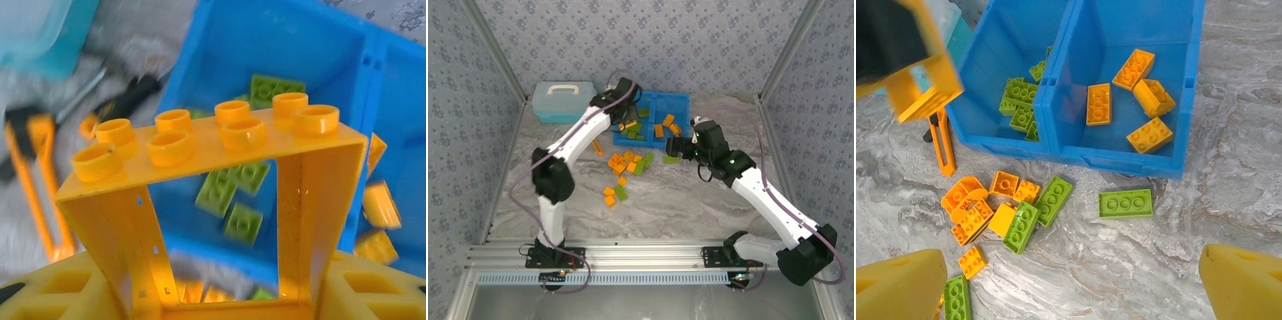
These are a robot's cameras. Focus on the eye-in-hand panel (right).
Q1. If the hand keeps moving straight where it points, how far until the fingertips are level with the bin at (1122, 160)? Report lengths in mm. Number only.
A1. 194

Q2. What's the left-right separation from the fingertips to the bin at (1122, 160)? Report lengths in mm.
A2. right: 59

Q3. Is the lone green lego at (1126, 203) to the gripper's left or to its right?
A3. right

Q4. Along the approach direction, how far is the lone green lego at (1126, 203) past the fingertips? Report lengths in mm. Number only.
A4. 195

